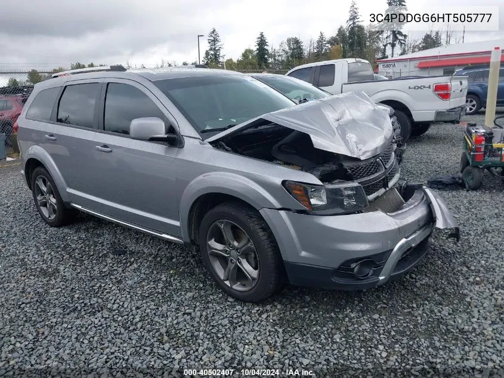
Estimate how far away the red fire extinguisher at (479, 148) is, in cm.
551.2
